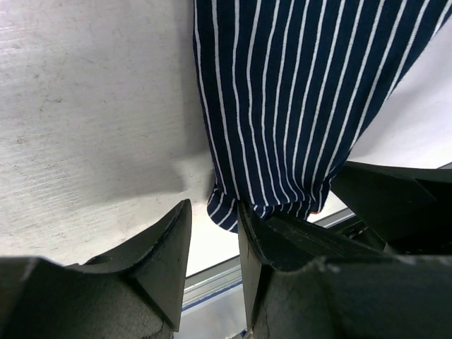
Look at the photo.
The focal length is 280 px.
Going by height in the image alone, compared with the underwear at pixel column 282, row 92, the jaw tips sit lower.
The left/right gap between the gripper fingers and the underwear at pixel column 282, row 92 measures 1.2 inches to the right.
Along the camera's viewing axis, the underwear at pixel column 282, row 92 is 4.9 inches out.
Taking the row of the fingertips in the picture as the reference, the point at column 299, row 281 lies below it.
